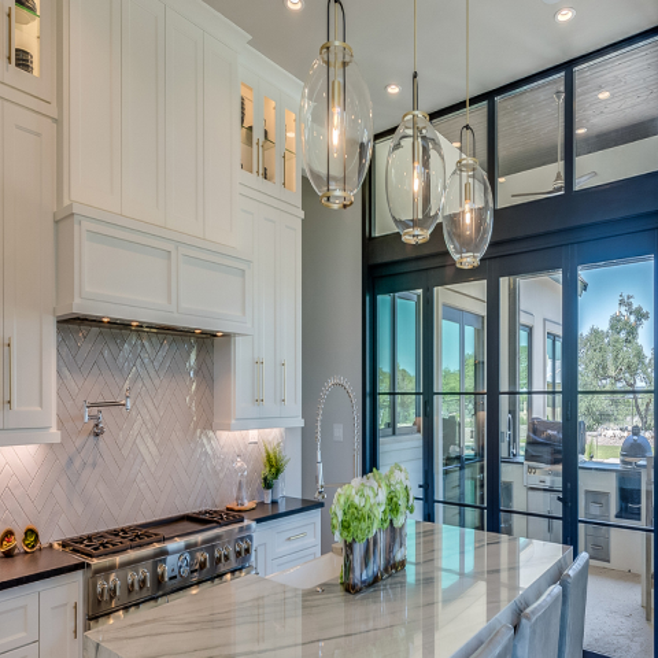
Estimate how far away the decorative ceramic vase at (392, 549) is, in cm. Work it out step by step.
Edges: (390, 523), (390, 575)
True size ≈ 17.0 cm
Size in the image = 575 - 523 = 52 px
Focal length ≈ 570 px
Depth = focal length × true size / size in the image = 570 × 17.0 / 52 = 186.3 cm
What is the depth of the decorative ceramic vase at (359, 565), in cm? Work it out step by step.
Edges: (378, 530), (346, 591)
True size ≈ 20.6 cm
Size in the image = √((378 - 346)² + (591 - 530)²) = 69 px
Depth = focal length × true size / size in the image = 570 × 20.6 / 69 = 170.2 cm
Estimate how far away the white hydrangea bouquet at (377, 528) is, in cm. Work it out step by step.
Edges: (374, 468), (374, 583)
True size ≈ 34.7 cm
Size in the image = 583 - 468 = 115 px
Depth = focal length × true size / size in the image = 570 × 34.7 / 115 = 172.0 cm
